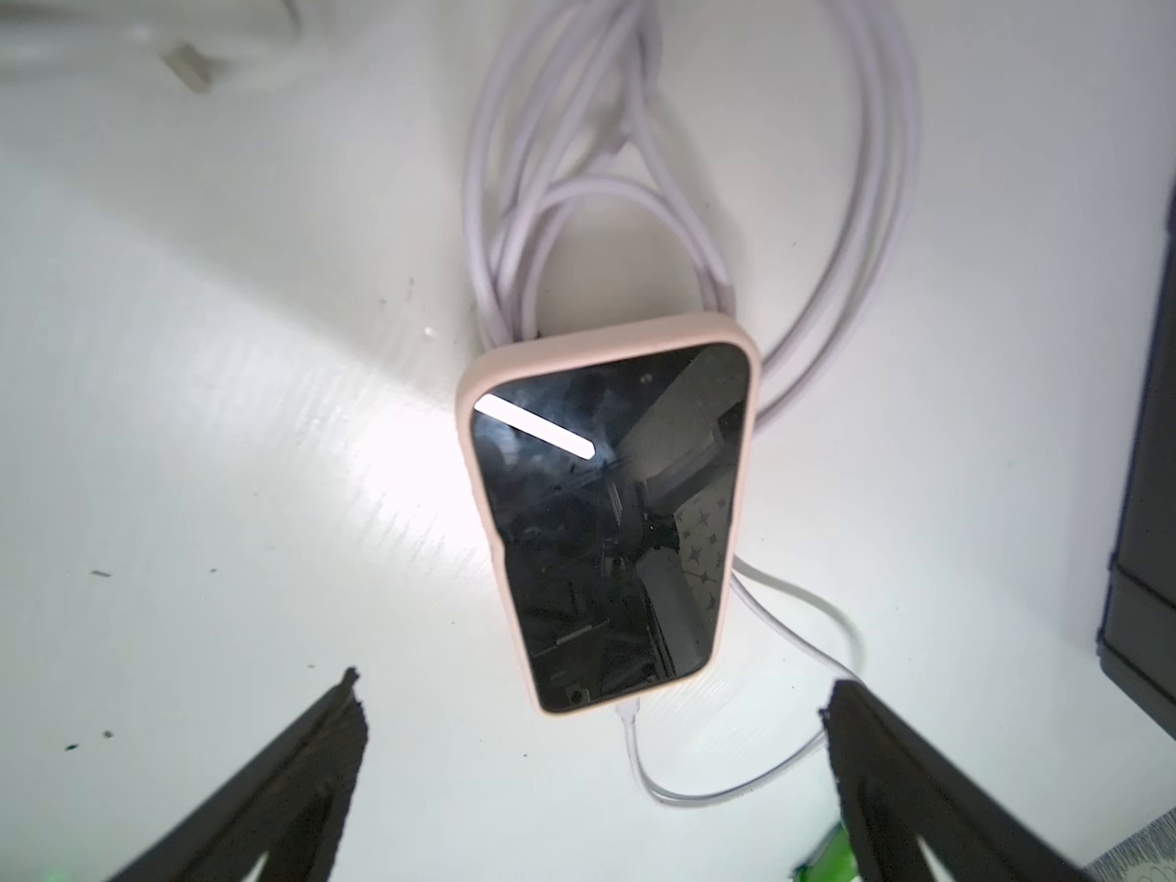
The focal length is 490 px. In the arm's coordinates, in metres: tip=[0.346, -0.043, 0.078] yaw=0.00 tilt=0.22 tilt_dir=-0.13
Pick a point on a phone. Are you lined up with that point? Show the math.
Phone: pixel (602, 420)
Where the gripper would land: (560, 545)
Error right in the picture: about 0.011 m
Error up in the picture: about 0.036 m
Picture right, in the arm's axes = (cos(yaw), sin(yaw)) = (cos(0.00), sin(0.00)) = (1.000, 0.000)
Picture up, in the arm's axes = (-sin(yaw), cos(yaw)) = (0.000, 1.000)
Move = error right * picture right + error up * picture up = 0.011 * (1.000, 0.000) + 0.036 * (0.000, 1.000) = (0.011, 0.036) m
Goal = tip + move = (0.346, -0.043) + (0.011, 0.036) = (0.357, -0.007) m
Length of the move = sqrt(0.011^2 + 0.036^2) = 0.038 m
Lined up (within 0.02 m)? 0.038 >= 0.02, so no
